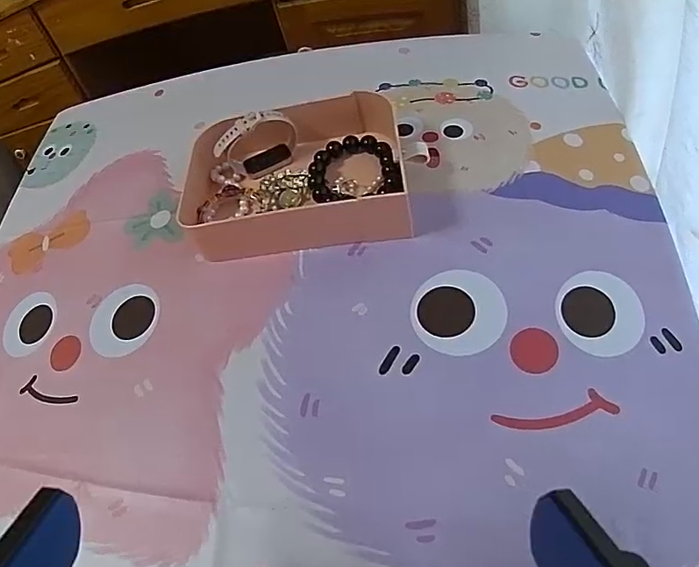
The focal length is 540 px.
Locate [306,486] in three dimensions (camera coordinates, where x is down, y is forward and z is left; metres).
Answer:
(0.127, 0.319, 0.026)

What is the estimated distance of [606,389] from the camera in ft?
1.050

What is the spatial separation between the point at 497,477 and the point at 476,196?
224 mm

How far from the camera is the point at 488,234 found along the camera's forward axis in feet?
1.323

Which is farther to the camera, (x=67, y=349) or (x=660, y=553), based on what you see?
(x=67, y=349)

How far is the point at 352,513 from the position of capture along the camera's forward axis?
0.305 m

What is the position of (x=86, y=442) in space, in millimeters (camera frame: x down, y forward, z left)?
(119, 361, 199)

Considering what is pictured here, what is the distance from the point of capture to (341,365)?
1.188 ft

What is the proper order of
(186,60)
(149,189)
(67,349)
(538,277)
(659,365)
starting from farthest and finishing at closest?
(186,60) > (149,189) > (67,349) > (538,277) > (659,365)

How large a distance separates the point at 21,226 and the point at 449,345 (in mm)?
478

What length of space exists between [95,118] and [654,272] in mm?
637

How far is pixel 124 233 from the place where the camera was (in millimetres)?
477

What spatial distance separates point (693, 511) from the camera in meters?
0.264

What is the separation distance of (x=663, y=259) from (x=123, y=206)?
489 mm

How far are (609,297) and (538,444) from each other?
12.3 centimetres

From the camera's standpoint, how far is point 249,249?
1.380ft

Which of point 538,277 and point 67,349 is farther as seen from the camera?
point 67,349

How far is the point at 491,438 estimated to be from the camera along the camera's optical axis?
31.7 cm

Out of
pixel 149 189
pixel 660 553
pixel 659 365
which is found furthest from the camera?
pixel 149 189

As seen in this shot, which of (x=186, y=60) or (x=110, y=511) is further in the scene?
(x=186, y=60)

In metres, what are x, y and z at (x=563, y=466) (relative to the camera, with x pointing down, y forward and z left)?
(0.109, 0.298, -0.134)

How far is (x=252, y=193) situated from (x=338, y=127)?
10.2cm

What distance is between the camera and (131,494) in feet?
1.090
